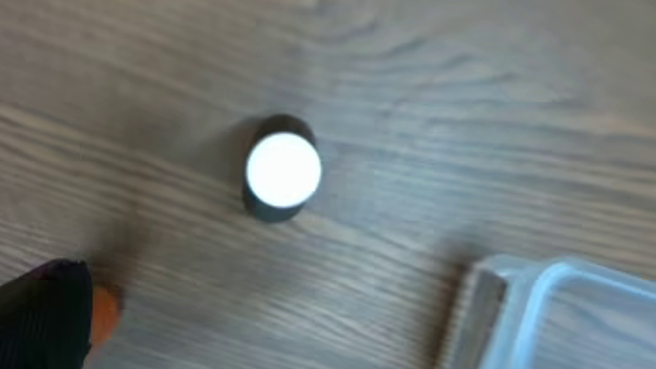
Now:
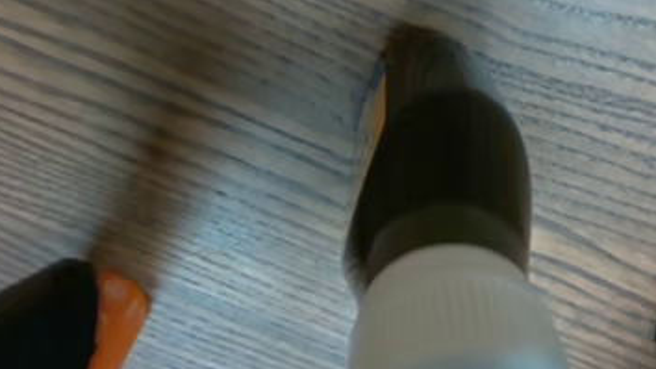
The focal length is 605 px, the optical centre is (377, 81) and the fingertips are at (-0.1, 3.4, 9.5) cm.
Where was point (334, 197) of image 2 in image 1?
[233, 221]
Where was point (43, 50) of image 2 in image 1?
[73, 150]
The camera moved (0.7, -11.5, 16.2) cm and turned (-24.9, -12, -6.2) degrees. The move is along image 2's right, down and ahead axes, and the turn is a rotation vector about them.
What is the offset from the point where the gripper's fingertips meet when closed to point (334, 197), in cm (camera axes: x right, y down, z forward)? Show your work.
Match in image 1: (233, 221)
Lens distortion: small
With the camera's turn undone = (233, 221) rotated by (24.9, 12, 6.2) degrees = (365, -56)
Shift in y = -56 - 197 = -253 px
Pixels from centre = -56 - 81 = -137 px
Depth = (focal length * move down - pixels from centre * move ahead) / shift = (605 * (-11.5) - (-137) * 16.2) / (-253) = (-6957.5 - (-2219.4)) / (-253) = -4738.1 / (-253) = 18.7 cm
Right of the camera = (x - centre x) * depth / focal length = (334 - 377) * 18.7 / 605 = -1.3 cm
Down from the camera = (y - centre y) * depth / focal length = (197 - 81) * 18.7 / 605 = 3.6 cm
From the fingertips = (right, down, depth) - fingertips = (-1.3, 3.6, 18.7) - (-0.1, 3.4, 9.5) = (-1.2, 0.2, 9.2) cm
Between the fingers? no
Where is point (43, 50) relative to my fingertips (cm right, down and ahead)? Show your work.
Match in image 1: (73, 150)
Lens distortion: small
With the camera's turn undone = (73, 150) rotated by (24.9, 12, 6.2) degrees = (217, -142)
Shift in y = -142 - 50 = -192 px
Pixels from centre = -142 - 81 = -223 px
Depth = (focal length * move down - pixels from centre * move ahead) / shift = (605 * (-11.5) - (-223) * 16.2) / (-192) = (-6957.5 - (-3612.6)) / (-192) = -3344.9 / (-192) = 17.4 cm
Right of the camera = (x - centre x) * depth / focal length = (43 - 377) * 17.4 / 605 = -9.6 cm
Down from the camera = (y - centre y) * depth / focal length = (50 - 81) * 17.4 / 605 = -0.9 cm
From the fingertips = (right, down, depth) - fingertips = (-9.6, -0.9, 17.4) - (-0.1, 3.4, 9.5) = (-9.5, -4.3, 7.9) cm
Between the fingers? no
